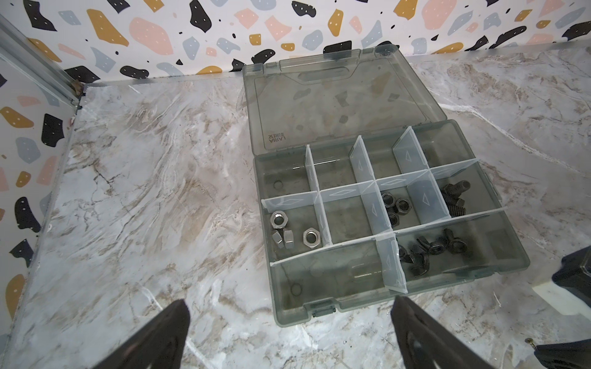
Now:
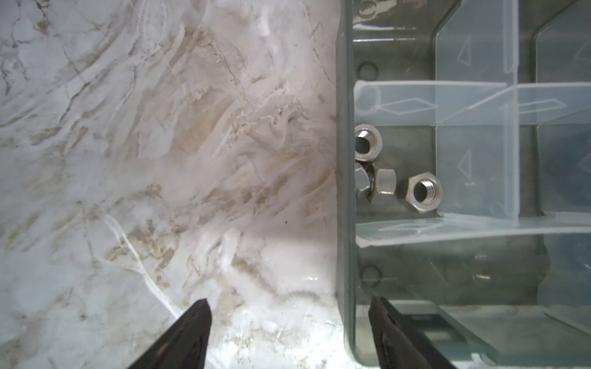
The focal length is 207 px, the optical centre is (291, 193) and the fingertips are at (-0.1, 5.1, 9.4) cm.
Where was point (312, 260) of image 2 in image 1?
[264, 288]
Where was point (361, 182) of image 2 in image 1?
[277, 239]
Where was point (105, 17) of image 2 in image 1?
[143, 181]
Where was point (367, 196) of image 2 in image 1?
[284, 245]
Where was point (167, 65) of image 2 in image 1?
[177, 199]
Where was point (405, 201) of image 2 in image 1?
[304, 244]
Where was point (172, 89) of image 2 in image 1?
[179, 210]
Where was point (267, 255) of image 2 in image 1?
[238, 291]
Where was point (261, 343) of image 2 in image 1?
[240, 348]
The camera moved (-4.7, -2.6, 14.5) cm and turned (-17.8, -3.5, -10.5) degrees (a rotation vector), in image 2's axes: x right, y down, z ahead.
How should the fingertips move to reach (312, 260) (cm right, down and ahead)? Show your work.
Match in image 1: (264, 288)
Lens distortion: small, but non-square pixels can throw off triangulation
Depth ≈ 15.4 cm
Right of the camera ≈ 1.6 cm
Down from the camera ≈ 4.6 cm
From the fingertips = (right, down, depth) − fingertips = (1.6, 4.6, 15.4) − (-0.1, 5.1, 9.4) = (1.7, -0.5, 6.0) cm
Would closing now pinch that exact spot? no
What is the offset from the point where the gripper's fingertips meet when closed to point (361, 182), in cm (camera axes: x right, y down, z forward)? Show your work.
Match in image 1: (277, 239)
Lens distortion: small
Corrected for the turn = (277, 239) rotated by (17.8, 3.5, 10.5) degrees = (288, 172)
Parallax in x = 288 − 361 = -73 px
Pixels from centre = 288 − 291 = -3 px
Depth = (focal length × move right − pixels from centre × move ahead) ÷ parallax = (207 × (-4.7) − (-3) × 14.5) ÷ (-73) = (-972.9 − (-43.5)) ÷ (-73) = -929.4 ÷ (-73) = 12.7 cm
Right of the camera = (x − centre x) × depth ÷ focal length = (361 − 291) × 12.7 ÷ 207 = 4.3 cm
Down from the camera = (y − centre y) × depth ÷ focal length = (182 − 193) × 12.7 ÷ 207 = -0.7 cm
From the fingertips = (right, down, depth) − fingertips = (4.3, -0.7, 12.7) − (-0.1, 5.1, 9.4) = (4.4, -5.8, 3.3) cm
Would closing now pinch that exact spot? no
